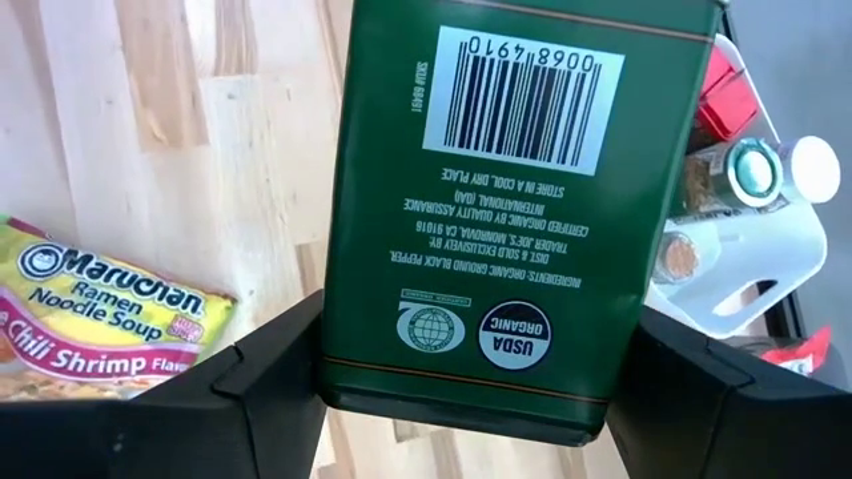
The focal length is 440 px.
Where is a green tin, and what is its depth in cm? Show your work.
Location: (519, 99)
Edges: (335, 187), (662, 225)
Size in pixels = √((662 − 335)² + (225 − 187)²) = 329 px
Real size ≈ 5.7 cm
Distance from the camera = focal length × real size ÷ size in pixels = 440 × 5.7 ÷ 329 = 7.6 cm
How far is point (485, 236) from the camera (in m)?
0.075
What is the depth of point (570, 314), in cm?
7.7
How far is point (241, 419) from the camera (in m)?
0.060
